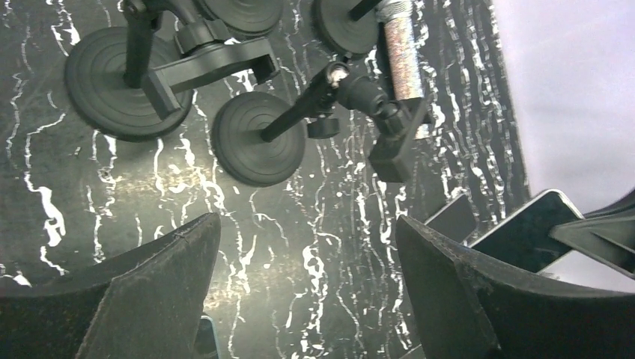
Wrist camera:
In the pointing direction, the distance still to close between the jaws and the microphone located at (401, 45) is 0.385 metres.
I need to move sideways to line up with the microphone located at (401, 45), and the move is 0.135 metres to the right.
In the gripper's forward direction, the gap from the tips to the phone stand located at (258, 146) measures 0.185 metres.
The phone stand located at (258, 146) is positioned to the gripper's left.
